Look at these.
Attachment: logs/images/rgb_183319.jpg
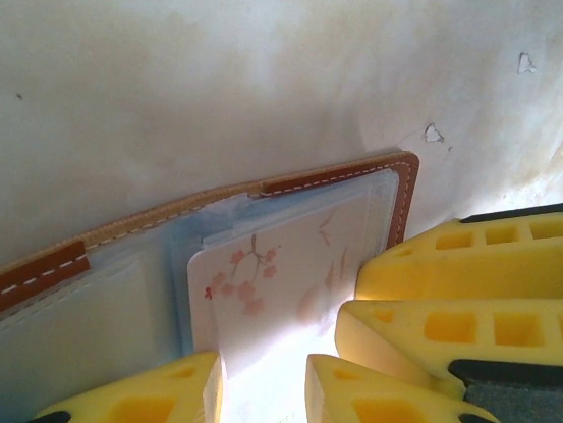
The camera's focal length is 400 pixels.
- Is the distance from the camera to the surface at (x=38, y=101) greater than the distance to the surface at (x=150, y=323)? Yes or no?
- no
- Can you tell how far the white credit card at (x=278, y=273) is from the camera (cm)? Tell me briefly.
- It's 9.9 cm away.
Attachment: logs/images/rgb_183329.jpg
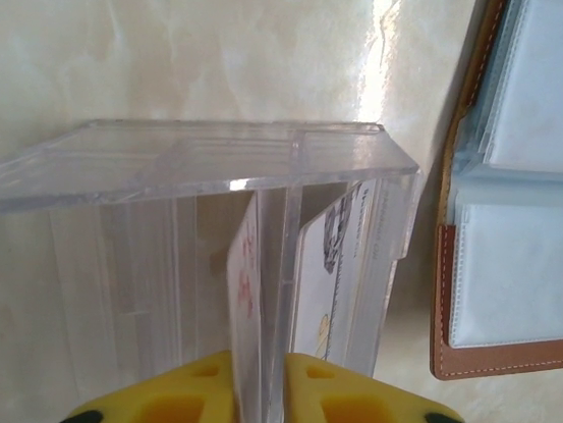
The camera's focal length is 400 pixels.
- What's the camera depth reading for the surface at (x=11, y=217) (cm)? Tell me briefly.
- It's 11.1 cm away.
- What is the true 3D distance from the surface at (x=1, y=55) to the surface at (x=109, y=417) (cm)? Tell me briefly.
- Just about 9.2 cm.
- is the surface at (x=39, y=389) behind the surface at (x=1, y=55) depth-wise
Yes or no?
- yes
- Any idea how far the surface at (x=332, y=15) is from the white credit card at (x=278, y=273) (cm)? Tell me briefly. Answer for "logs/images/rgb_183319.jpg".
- Just about 6.1 cm.
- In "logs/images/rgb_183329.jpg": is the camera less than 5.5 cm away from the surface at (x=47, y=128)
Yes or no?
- no
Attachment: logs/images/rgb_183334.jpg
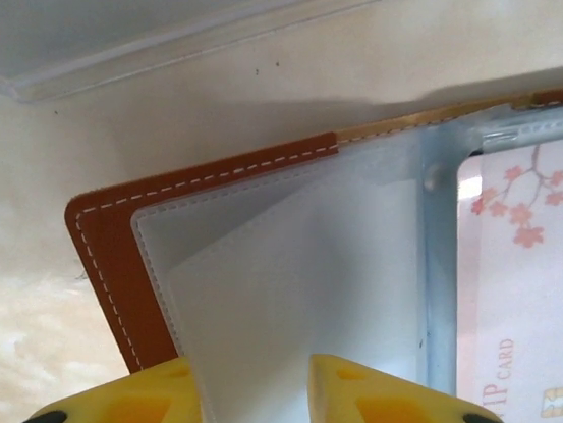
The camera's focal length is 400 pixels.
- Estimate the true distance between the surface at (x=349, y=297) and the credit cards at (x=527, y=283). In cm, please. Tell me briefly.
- The distance is about 4.1 cm.
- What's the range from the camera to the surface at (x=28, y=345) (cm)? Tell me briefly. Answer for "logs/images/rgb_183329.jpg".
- It's 12.6 cm away.
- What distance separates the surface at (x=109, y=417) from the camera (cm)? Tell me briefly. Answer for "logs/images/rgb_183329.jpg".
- I'd say 6.0 cm.
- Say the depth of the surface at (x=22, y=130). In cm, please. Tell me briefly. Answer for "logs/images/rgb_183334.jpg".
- The depth is 9.5 cm.
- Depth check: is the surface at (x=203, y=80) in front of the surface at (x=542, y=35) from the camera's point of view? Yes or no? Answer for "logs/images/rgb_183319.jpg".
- yes
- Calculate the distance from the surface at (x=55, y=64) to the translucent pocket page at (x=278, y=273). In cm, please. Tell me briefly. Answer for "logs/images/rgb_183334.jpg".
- approx 6.8 cm
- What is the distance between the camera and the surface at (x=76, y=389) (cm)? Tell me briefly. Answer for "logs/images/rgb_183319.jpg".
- 7.9 cm from the camera.
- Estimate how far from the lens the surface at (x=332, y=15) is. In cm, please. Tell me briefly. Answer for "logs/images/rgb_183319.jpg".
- 9.1 cm from the camera.
